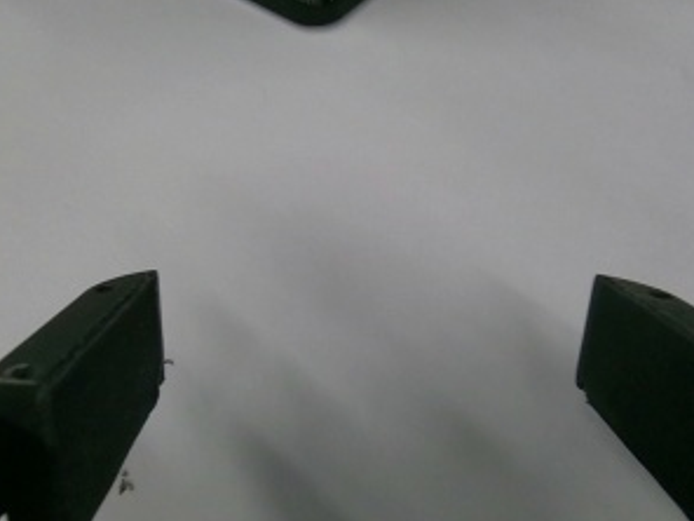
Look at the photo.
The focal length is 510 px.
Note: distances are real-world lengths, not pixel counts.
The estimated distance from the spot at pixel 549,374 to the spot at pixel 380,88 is eleven centimetres.
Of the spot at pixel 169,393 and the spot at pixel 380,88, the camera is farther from the spot at pixel 380,88.
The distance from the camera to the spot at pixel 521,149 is sixteen centimetres.
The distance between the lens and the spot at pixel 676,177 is sixteen centimetres.
